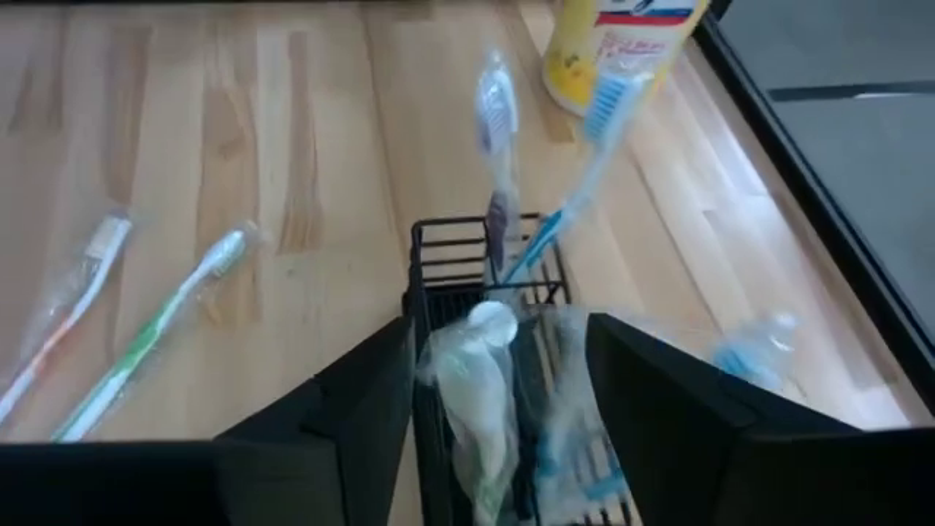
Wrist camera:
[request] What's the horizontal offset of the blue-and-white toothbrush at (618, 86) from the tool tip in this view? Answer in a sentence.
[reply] It's 1.8 in right.
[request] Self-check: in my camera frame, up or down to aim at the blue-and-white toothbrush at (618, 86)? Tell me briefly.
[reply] Up, in the camera frame.
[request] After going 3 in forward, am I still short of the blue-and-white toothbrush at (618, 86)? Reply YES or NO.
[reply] YES
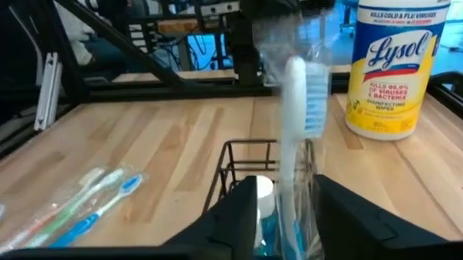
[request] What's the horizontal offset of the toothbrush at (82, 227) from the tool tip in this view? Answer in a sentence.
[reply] It's 7.9 in left.
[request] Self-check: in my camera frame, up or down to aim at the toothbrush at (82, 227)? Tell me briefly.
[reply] Down, in the camera frame.
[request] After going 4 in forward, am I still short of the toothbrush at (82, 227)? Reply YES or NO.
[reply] YES
